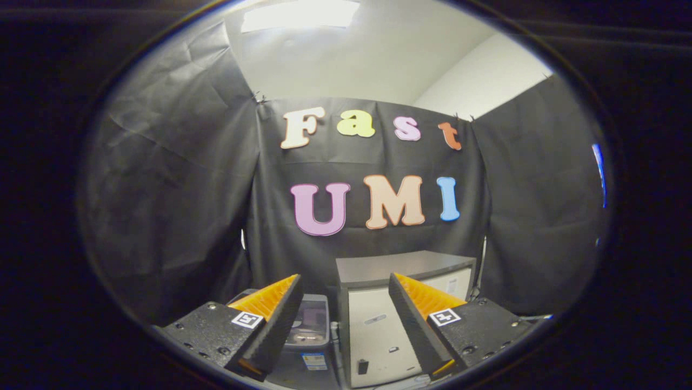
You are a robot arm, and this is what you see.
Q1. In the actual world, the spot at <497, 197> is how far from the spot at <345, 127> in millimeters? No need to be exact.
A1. 1118 millimetres

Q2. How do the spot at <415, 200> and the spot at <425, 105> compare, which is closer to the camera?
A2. the spot at <415, 200>

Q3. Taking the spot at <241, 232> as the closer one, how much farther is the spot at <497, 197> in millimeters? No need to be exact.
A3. 259 millimetres

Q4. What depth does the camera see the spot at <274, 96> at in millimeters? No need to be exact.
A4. 1460 millimetres

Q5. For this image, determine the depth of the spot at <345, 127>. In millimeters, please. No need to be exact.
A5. 857 millimetres

